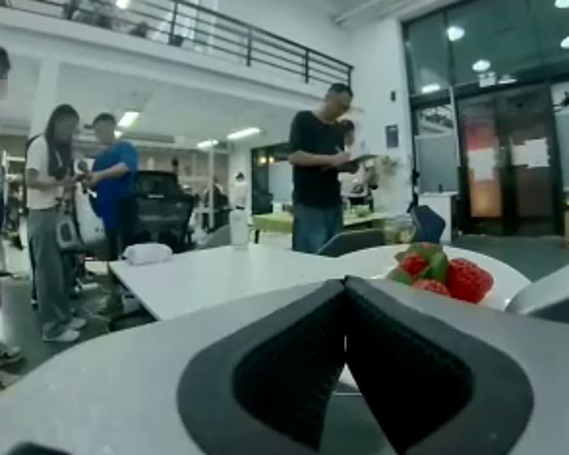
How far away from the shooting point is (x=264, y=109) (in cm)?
492.3

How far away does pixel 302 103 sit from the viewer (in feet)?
16.29

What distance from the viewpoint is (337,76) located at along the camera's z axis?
18.397ft

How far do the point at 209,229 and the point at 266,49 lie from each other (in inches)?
126.72

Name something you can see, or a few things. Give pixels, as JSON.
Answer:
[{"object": "strawberries", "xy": [438, 272]}]

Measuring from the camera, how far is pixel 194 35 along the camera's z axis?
3886 millimetres

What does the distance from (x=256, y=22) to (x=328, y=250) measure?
484.0cm

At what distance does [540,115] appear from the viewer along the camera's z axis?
134.33 inches

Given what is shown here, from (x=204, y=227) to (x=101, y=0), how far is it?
11.443 ft

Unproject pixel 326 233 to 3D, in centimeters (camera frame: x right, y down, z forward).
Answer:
(27.2, 4.3, 196.3)

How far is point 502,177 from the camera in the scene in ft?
13.61

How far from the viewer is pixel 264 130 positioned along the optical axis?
6.38m

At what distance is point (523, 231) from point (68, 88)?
7.34 metres

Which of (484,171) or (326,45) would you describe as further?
(326,45)

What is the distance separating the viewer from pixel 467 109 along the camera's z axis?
4.35 meters

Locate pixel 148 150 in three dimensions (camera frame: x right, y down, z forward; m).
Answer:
(-2.049, -1.048, 4.151)

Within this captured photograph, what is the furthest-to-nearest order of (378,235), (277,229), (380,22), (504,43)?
1. (380,22)
2. (504,43)
3. (277,229)
4. (378,235)
